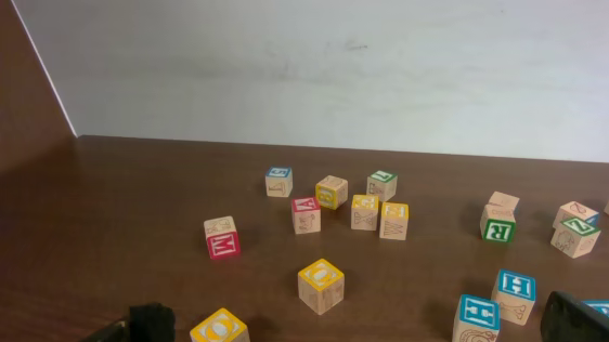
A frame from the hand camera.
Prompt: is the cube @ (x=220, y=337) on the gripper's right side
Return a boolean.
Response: False

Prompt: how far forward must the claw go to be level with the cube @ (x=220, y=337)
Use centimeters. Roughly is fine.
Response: 11 cm

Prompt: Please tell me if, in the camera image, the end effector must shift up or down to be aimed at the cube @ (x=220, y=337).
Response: Down

